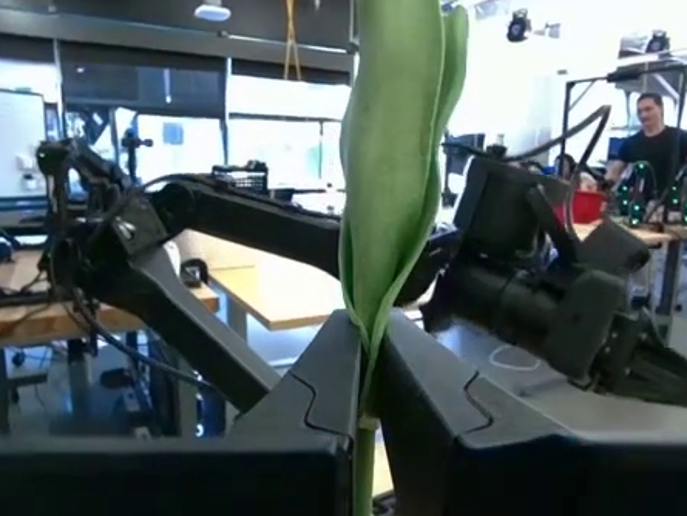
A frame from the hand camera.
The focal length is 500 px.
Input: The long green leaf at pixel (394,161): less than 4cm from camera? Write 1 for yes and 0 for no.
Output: 0
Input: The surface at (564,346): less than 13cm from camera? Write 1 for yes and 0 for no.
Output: 0
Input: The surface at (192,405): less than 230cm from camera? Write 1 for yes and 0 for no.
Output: 1
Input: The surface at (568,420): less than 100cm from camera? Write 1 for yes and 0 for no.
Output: 0
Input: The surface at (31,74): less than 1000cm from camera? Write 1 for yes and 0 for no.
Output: 1
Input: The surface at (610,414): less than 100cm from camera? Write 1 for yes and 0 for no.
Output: 0
